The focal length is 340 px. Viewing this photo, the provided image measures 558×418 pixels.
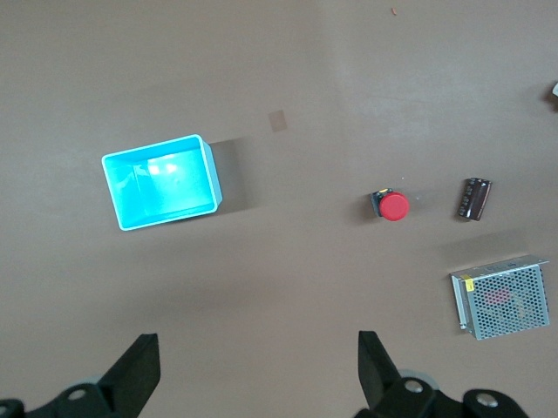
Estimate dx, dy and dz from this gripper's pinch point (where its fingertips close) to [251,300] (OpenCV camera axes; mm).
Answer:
(-39, 81, 391)

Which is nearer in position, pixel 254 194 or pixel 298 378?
pixel 254 194

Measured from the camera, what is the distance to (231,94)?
51.4cm

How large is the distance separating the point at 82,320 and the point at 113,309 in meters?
0.060

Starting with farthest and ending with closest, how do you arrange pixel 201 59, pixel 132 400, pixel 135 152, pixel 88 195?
pixel 88 195 > pixel 201 59 > pixel 135 152 > pixel 132 400

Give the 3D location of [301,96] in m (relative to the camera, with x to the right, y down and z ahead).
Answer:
(0.029, -0.176, 0.510)

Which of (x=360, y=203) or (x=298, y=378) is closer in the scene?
(x=360, y=203)

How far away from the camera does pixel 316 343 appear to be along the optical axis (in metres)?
0.560

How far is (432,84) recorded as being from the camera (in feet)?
1.639

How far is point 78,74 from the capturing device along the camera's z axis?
0.519 metres

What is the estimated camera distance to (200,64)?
510 mm

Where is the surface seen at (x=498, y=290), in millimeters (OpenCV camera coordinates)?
(323, 116, 499)

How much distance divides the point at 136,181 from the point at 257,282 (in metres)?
0.251

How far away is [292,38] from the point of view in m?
0.500

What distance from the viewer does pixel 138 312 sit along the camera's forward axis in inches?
22.28

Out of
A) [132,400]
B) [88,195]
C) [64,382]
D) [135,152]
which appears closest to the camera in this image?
[132,400]

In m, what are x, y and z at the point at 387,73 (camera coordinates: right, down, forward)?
(0.158, -0.208, 0.500)

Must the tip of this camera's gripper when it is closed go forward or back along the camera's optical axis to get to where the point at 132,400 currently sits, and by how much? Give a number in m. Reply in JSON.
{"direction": "back", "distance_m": 0.042}

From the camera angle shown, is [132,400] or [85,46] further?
[85,46]

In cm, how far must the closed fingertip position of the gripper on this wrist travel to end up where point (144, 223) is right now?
37.5

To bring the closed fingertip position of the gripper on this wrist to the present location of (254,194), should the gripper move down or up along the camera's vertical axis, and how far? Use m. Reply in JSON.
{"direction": "up", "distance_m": 0.091}

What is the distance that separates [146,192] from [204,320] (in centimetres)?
23.2

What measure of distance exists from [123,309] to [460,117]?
2.037 ft

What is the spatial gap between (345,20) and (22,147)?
0.543 metres

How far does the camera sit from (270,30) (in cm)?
49.9

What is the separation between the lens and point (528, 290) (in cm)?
49.8

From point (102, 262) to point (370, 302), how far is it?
44.7cm
